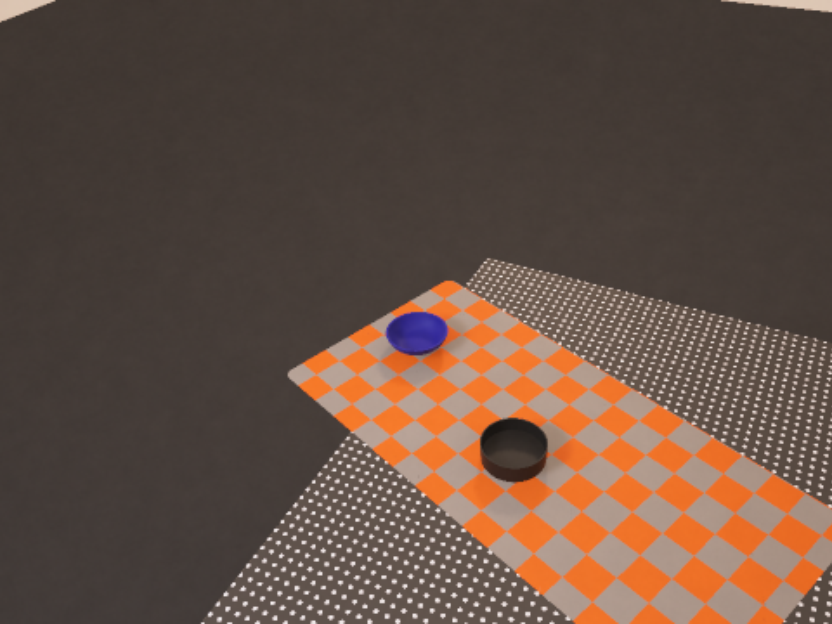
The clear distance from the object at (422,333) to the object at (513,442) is 14.8 cm.
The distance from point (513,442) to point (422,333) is 22.5 cm.
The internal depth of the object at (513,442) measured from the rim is 1.7 cm.
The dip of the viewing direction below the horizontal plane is 38°.
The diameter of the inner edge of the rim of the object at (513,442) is 7.1 cm.
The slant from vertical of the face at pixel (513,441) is 90°.
